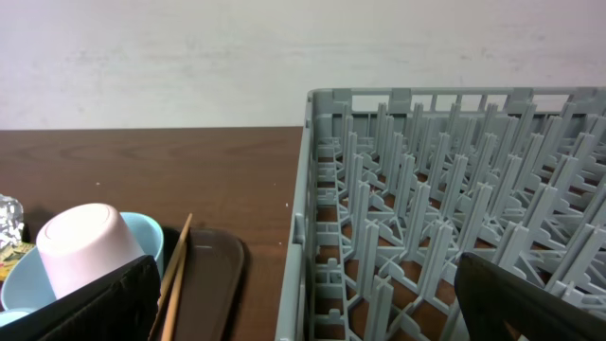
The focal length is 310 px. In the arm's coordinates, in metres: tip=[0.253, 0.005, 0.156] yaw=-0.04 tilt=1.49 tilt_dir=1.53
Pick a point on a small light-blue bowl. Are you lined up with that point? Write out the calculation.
Small light-blue bowl: at (28, 294)
Spot straight below the gripper: below the image
Gap right in the image ≈ -0.233 m
Gap up in the image ≈ 0.105 m
Image right, in the arm's axes = (cos(yaw), sin(yaw)) = (cos(-0.04), sin(-0.04)) = (0.999, -0.040)
Image up, in the arm's axes = (-sin(yaw), cos(yaw)) = (0.040, 0.999)
Move = gap right · image right + gap up · image up = -0.233 · (0.999, -0.040) + 0.105 · (0.040, 0.999) = (-0.229, 0.114) m
Target = tip + move = (0.253, 0.005) + (-0.229, 0.114) = (0.024, 0.119) m
Distance to move = √((-0.229)² + 0.114²) = 0.256 m
Lined up (within 0.02 m)? 0.256 ≥ 0.02, so no
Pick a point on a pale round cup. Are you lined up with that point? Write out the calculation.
Pale round cup: at (87, 244)
Spot straight below the gripper: below the image
Gap right in the image ≈ -0.162 m
Gap up in the image ≈ 0.104 m
Image right, in the arm's axes = (cos(yaw), sin(yaw)) = (cos(-0.04), sin(-0.04)) = (0.999, -0.040)
Image up, in the arm's axes = (-sin(yaw), cos(yaw)) = (0.040, 0.999)
Move = gap right · image right + gap up · image up = -0.162 · (0.999, -0.040) + 0.104 · (0.040, 0.999) = (-0.158, 0.110) m
Target = tip + move = (0.253, 0.005) + (-0.158, 0.110) = (0.095, 0.115) m
Distance to move = √((-0.158)² + 0.110²) = 0.193 m
Lined up (within 0.02 m)? 0.193 ≥ 0.02, so no
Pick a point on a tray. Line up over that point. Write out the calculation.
Tray: at (215, 250)
Spot straight below the gripper: below the image
Gap right in the image ≈ -0.100 m
Gap up in the image ≈ 0.180 m
Image right, in the arm's axes = (cos(yaw), sin(yaw)) = (cos(-0.04), sin(-0.04)) = (0.999, -0.040)
Image up, in the arm's axes = (-sin(yaw), cos(yaw)) = (0.040, 0.999)
Move = gap right · image right + gap up · image up = -0.100 · (0.999, -0.040) + 0.180 · (0.040, 0.999) = (-0.093, 0.184) m
Target = tip + move = (0.253, 0.005) + (-0.093, 0.184) = (0.160, 0.189) m
Distance to move = √((-0.093)² + 0.184²) = 0.206 m
Lined up already (within 0.02 m)? 0.206 ≥ 0.02, so no
